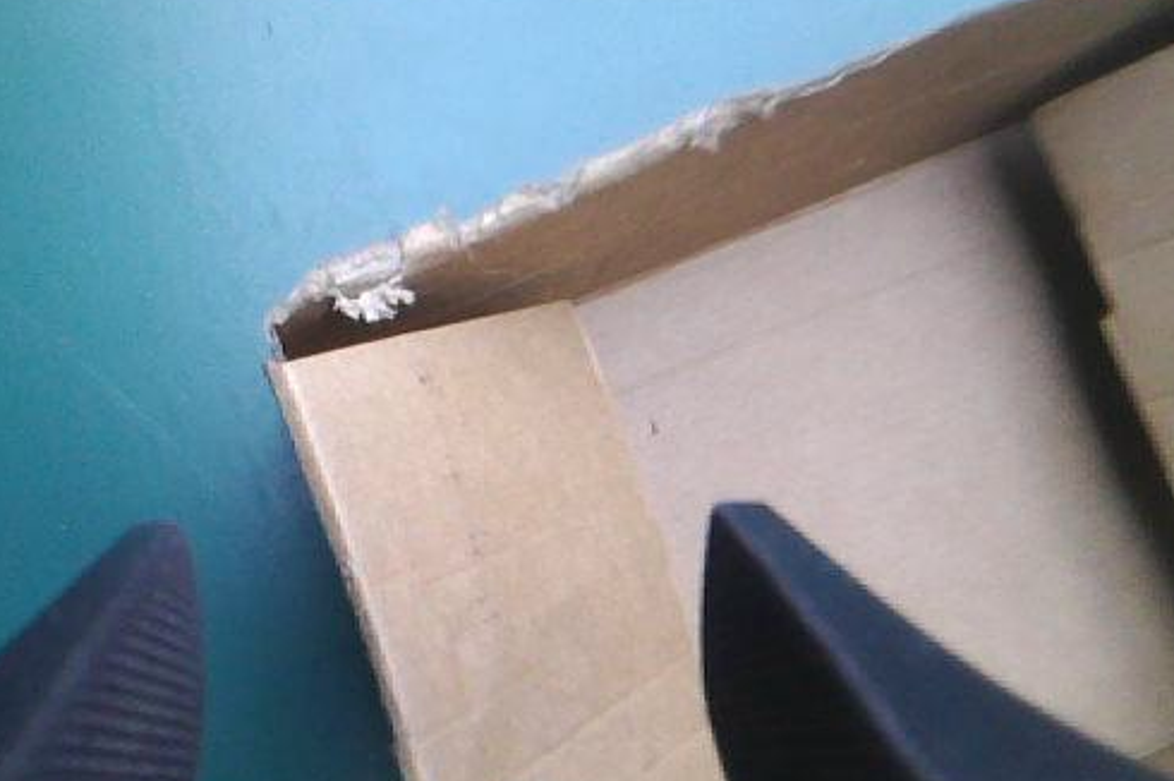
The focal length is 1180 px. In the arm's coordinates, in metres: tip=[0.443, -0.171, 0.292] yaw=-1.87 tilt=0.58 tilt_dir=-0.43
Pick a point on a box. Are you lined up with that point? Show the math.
Box: at (820, 300)
Going straight down, the gripper lands at: (383, 561)
Offset right in the picture ≈ 0.127 m
Offset up in the picture ≈ 0.071 m
Picture right, in the arm's axes = (cos(yaw), sin(yaw)) = (cos(-1.87), sin(-1.87)) = (-0.295, -0.956)
Picture up, in the arm's axes = (-sin(yaw), cos(yaw)) = (0.956, -0.295)
Move = offset right × picture right + offset up × picture up = 0.127 × (-0.295, -0.956) + 0.071 × (0.956, -0.295) = (0.030, -0.142) m
Goal = tip + move = (0.443, -0.171) + (0.030, -0.142) = (0.473, -0.313) m
Distance to move = √(0.030² + (-0.142)²) = 0.145 m
Lined up (within 0.02 m)? 0.145 ≥ 0.02, so no
